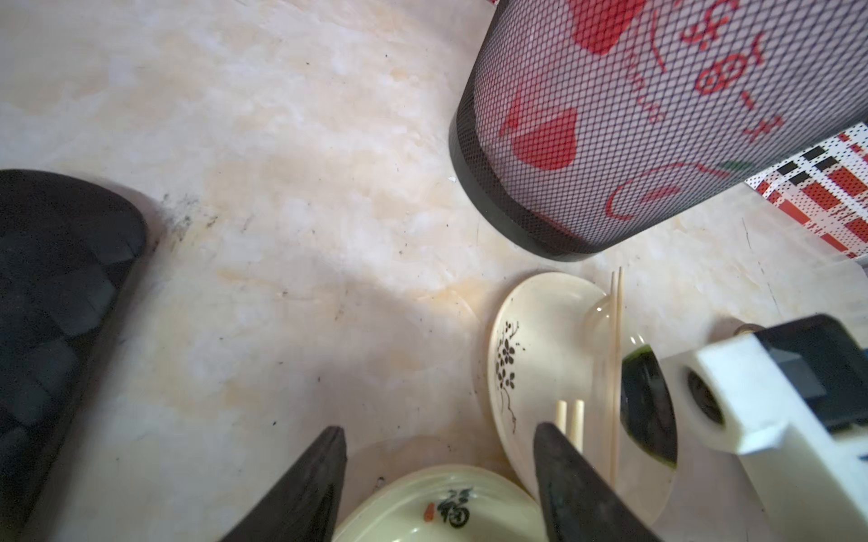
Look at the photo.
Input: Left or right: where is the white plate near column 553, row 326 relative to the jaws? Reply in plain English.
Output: To line up with the white plate near column 553, row 326, the gripper must shift right.
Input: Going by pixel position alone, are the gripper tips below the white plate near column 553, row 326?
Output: Yes.
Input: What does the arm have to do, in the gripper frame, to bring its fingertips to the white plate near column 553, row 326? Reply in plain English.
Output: The hand-frame displacement from the fingertips to the white plate near column 553, row 326 is 8.3 cm to the right, 4.7 cm down and 11.7 cm forward.
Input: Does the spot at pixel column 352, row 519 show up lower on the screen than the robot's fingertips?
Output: Yes.
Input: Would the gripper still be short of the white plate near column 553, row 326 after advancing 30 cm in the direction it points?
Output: No.
